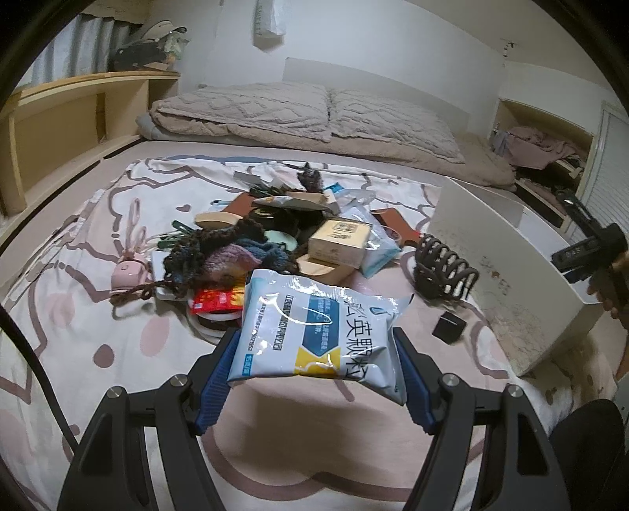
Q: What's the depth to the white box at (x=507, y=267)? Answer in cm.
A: 21.3 centimetres
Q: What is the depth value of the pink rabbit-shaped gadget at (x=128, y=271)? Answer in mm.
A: 189 millimetres
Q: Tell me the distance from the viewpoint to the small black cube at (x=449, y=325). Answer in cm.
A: 20.7 centimetres
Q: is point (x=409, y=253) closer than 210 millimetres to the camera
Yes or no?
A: no
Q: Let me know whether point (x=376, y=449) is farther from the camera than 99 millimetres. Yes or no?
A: yes
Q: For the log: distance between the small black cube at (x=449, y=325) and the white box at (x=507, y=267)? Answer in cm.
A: 10.8 centimetres
